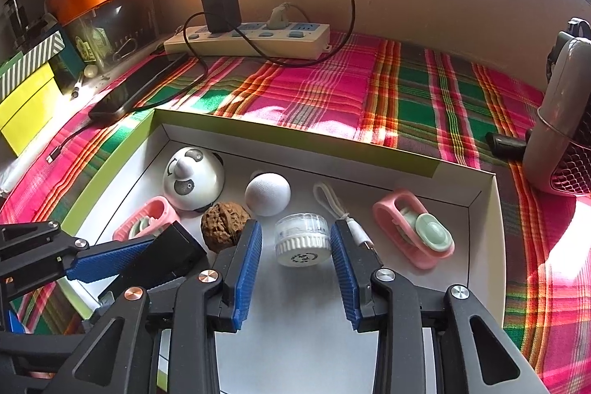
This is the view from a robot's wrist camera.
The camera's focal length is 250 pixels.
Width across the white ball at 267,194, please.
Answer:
2.6 cm
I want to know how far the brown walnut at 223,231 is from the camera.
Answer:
12.0 cm
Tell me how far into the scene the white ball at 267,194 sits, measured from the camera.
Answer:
13.3 cm
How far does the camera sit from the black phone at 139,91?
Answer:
25.5 cm
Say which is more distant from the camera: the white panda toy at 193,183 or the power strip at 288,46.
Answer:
the power strip
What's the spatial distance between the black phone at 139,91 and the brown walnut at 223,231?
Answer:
23.6 cm
